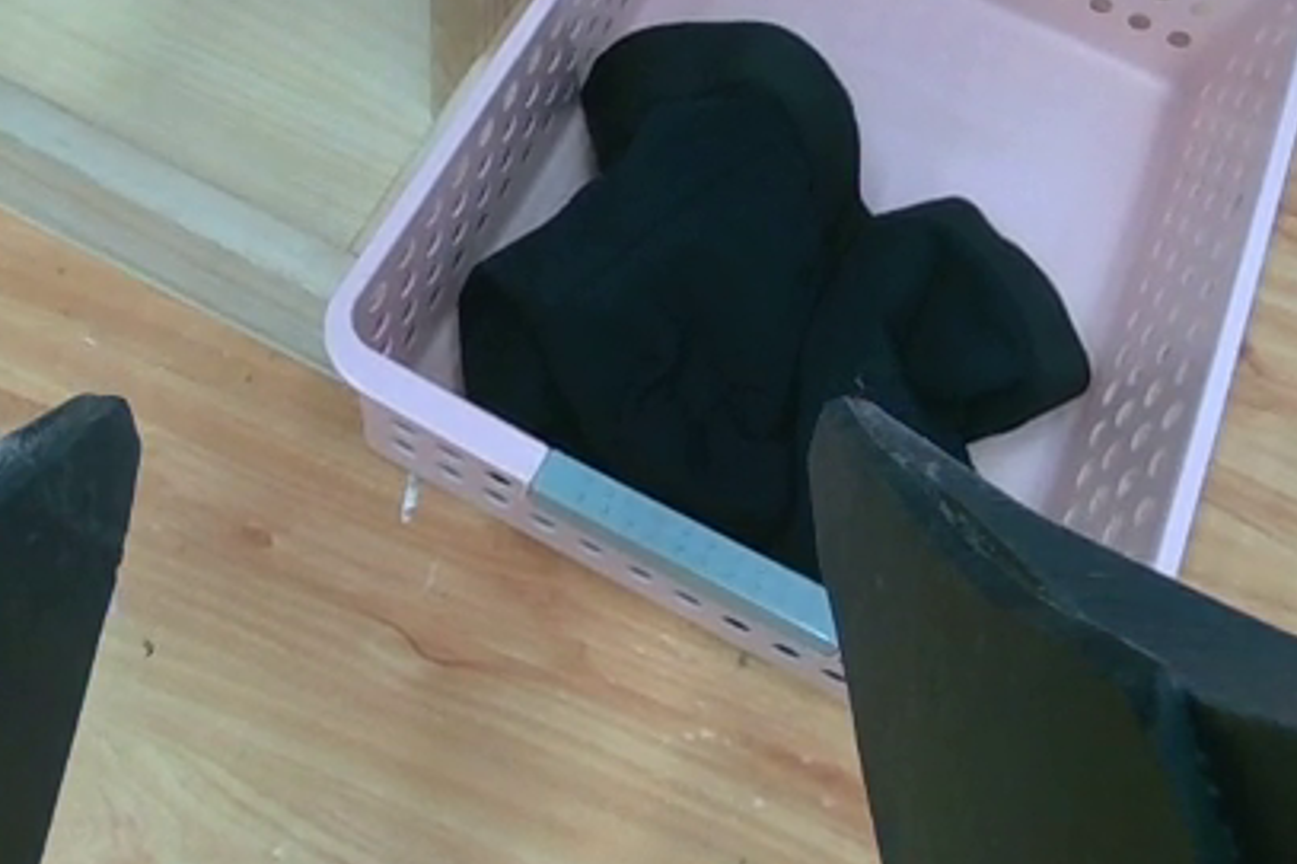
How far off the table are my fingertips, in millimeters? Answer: 247 mm
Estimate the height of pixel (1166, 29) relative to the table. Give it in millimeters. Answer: 24 mm
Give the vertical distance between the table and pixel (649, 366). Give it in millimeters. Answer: 46 mm
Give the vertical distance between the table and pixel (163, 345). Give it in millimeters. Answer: 0 mm
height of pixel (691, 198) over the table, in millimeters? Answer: 70 mm
